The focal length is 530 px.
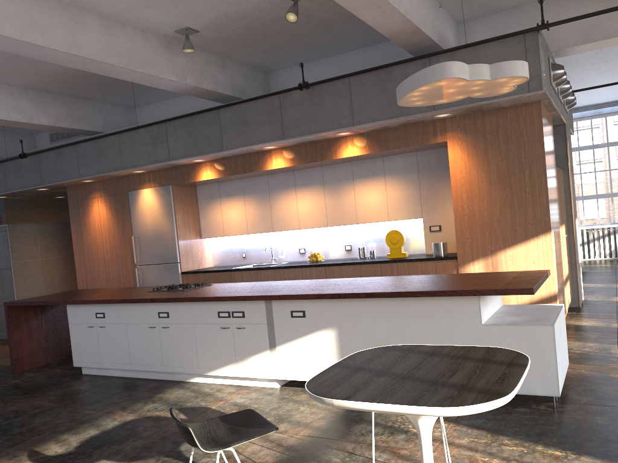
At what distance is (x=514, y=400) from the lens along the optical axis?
4.37m

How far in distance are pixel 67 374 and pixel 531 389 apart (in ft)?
18.4

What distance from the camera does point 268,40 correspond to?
677cm

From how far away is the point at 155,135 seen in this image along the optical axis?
26.1ft

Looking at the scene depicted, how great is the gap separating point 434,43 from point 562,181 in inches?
124

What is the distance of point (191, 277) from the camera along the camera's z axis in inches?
334

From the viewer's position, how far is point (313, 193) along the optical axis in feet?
26.1

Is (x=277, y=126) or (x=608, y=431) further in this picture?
(x=277, y=126)

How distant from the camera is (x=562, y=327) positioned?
4.57 meters

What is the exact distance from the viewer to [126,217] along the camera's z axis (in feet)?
29.7

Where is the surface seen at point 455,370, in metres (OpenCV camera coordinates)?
(0.50, 0.51, 2.14)

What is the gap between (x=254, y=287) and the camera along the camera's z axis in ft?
19.3

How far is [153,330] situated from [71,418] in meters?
1.28

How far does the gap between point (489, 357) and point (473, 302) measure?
81.7 inches

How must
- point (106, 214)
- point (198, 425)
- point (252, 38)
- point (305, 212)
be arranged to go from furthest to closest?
1. point (106, 214)
2. point (305, 212)
3. point (252, 38)
4. point (198, 425)

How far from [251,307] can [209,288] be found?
1.16 meters

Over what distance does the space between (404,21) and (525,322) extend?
3054 mm

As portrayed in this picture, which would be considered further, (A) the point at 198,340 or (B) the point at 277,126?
(B) the point at 277,126

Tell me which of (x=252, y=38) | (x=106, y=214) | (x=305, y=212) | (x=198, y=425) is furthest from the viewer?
(x=106, y=214)

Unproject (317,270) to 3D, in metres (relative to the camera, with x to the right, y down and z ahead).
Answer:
(-0.19, 0.38, 7.39)

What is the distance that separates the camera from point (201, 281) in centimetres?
839

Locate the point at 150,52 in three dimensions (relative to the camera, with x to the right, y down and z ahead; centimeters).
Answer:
(-206, -217, 608)

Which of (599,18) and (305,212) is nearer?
(599,18)
